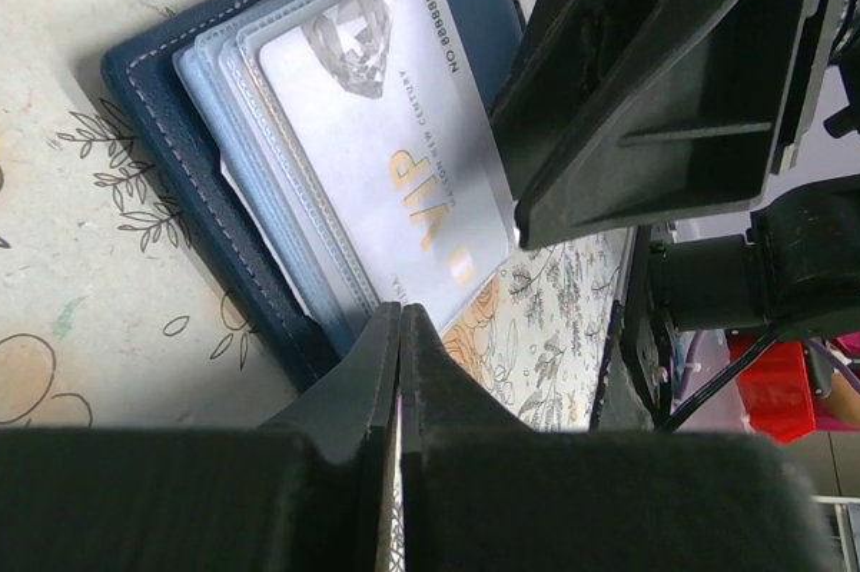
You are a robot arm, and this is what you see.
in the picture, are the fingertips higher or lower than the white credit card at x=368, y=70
lower
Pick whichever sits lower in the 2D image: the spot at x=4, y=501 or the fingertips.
the spot at x=4, y=501
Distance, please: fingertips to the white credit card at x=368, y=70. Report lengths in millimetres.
58
